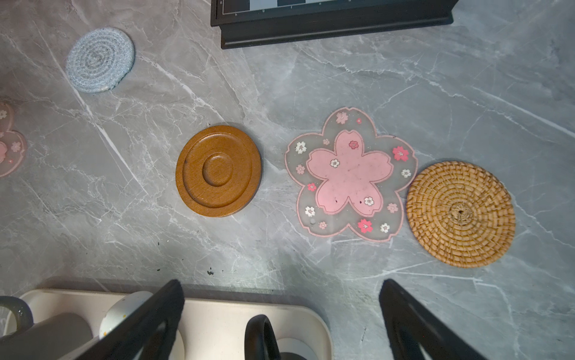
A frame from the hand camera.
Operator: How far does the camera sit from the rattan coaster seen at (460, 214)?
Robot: 22.0 centimeters.
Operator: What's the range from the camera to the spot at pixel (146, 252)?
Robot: 25.2 centimeters.
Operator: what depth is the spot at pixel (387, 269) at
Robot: 22.2 centimeters.
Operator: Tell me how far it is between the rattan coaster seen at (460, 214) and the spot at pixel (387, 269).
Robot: 9.7 centimeters.
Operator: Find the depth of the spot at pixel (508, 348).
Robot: 19.8 centimeters.
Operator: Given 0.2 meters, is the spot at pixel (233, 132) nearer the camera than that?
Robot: No.
